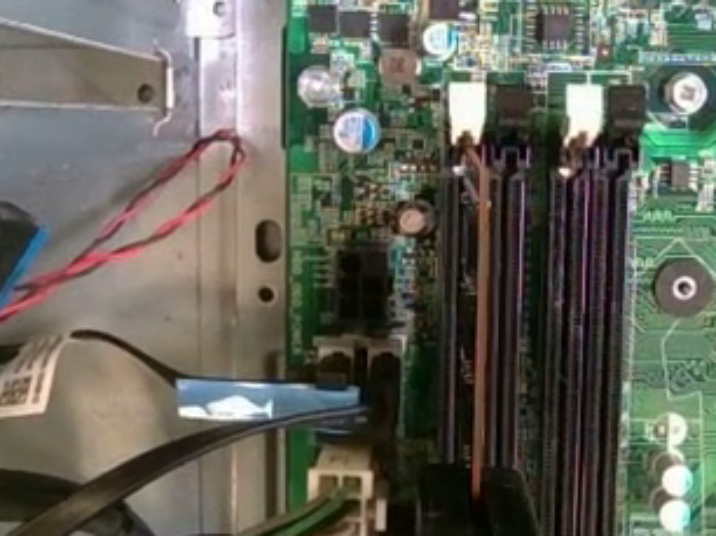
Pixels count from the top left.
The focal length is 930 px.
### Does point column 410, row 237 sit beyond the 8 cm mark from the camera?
Yes.

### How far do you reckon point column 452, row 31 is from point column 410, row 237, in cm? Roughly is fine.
Measured point to point, point column 452, row 31 and point column 410, row 237 are 4 cm apart.

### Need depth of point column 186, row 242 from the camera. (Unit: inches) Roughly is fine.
Point column 186, row 242 is at a depth of 8 in.

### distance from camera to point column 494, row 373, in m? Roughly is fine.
The distance from the camera to point column 494, row 373 is 0.17 m.

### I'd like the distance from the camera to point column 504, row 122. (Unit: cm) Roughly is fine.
Point column 504, row 122 has a depth from the camera of 16 cm.

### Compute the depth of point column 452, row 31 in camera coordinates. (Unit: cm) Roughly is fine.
Point column 452, row 31 lies at roughly 17 cm from the camera.

